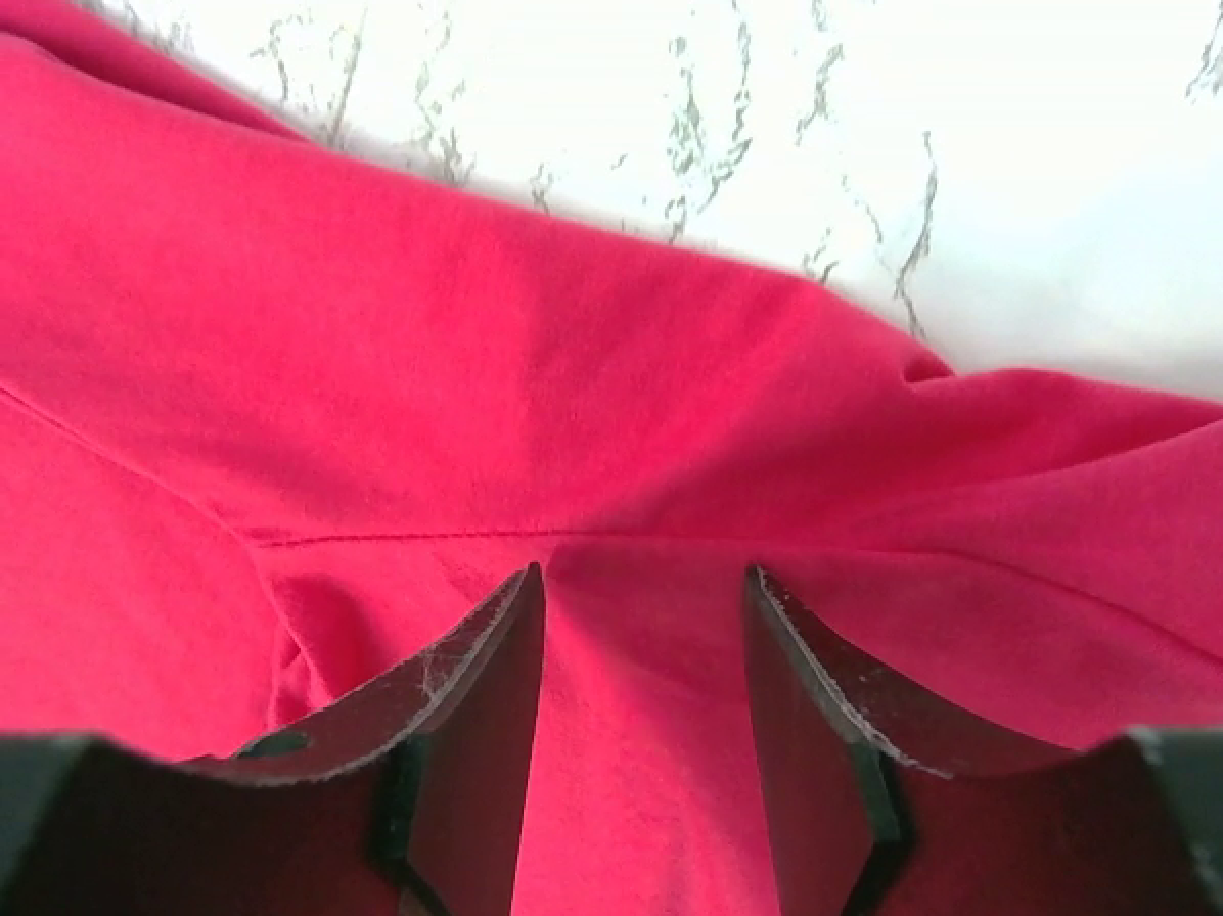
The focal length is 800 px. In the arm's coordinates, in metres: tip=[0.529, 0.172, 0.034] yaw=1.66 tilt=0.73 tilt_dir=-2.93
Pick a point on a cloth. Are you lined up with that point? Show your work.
Cloth: pixel (320, 391)
Where the gripper would land if lowered straight down: (644, 583)
Gap right in the image ~ -0.067 m
Gap up in the image ~ 0.037 m
Image right, in the arm's axes = (cos(yaw), sin(yaw)) = (cos(1.66), sin(1.66)) = (-0.089, 0.996)
Image up, in the arm's axes = (-sin(yaw), cos(yaw)) = (-0.996, -0.089)
Move = gap right * image right + gap up * image up = -0.067 * (-0.089, 0.996) + 0.037 * (-0.996, -0.089) = (-0.031, -0.070) m
Goal = tip + move = (0.529, 0.172) + (-0.031, -0.070) = (0.498, 0.102) m
Length of the move = sqrt((-0.031)**2 + (-0.070)**2) = 0.077 m
Lined up (within 0.02 m)? 0.077 >= 0.02, so no
